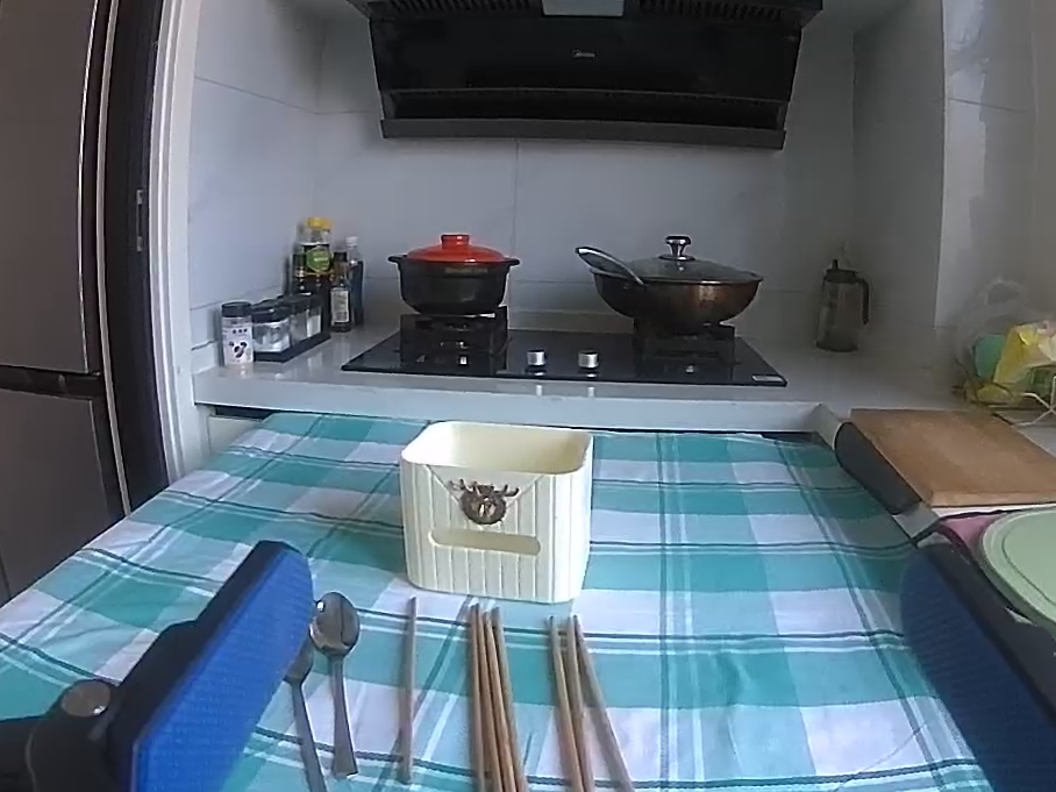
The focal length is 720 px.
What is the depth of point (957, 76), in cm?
108.7
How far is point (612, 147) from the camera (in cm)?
160.0
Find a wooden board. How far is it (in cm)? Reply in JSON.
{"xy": [955, 455], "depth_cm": 77.1}
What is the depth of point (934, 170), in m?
1.152
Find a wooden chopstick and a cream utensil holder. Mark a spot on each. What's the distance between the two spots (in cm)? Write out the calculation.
Wooden chopstick: pixel (613, 749), depth ≈ 41.7 cm
Cream utensil holder: pixel (497, 502), depth ≈ 58.9 cm
Gap across the image ≈ 16.4 cm
Depth gap = 58.9 − 41.7 = 17.2 cm
Distance = √(gap across the image² + depth gap²) = √(16.4² + 17.2²) = 23.8 cm
